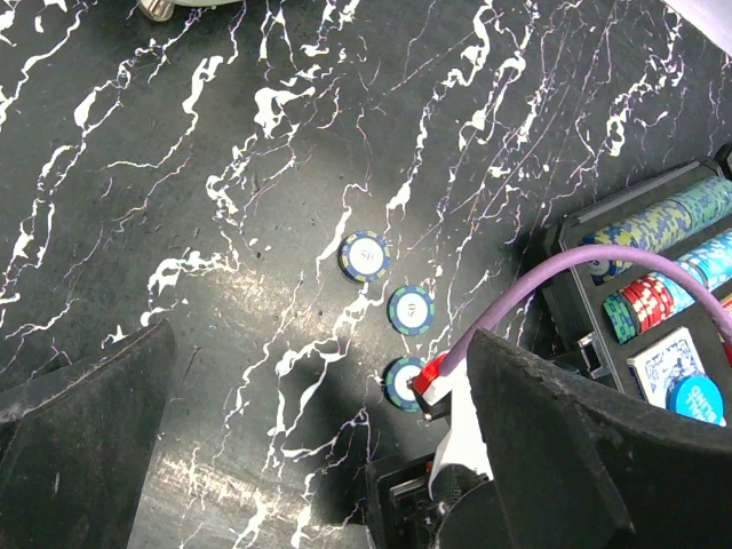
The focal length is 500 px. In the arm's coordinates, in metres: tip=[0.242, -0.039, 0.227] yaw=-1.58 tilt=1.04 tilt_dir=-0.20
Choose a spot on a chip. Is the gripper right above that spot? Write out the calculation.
Chip: at (410, 305)
Going straight down, the gripper lands at: (225, 342)
Offset right in the image ≈ 0.144 m
Offset up in the image ≈ 0.029 m
Image right, in the arm's axes = (cos(yaw), sin(yaw)) = (cos(-1.58), sin(-1.58)) = (-0.009, -1.000)
Image up, in the arm's axes = (-sin(yaw), cos(yaw)) = (1.000, -0.009)
Move = offset right × image right + offset up × image up = 0.144 × (-0.009, -1.000) + 0.029 × (1.000, -0.009) = (0.028, -0.144) m
Target = tip + move = (0.242, -0.039) + (0.028, -0.144) = (0.270, -0.183) m
Length of the move = √(0.028² + (-0.144)²) = 0.147 m
Lined up (within 0.02 m)? 0.147 ≥ 0.02, so no
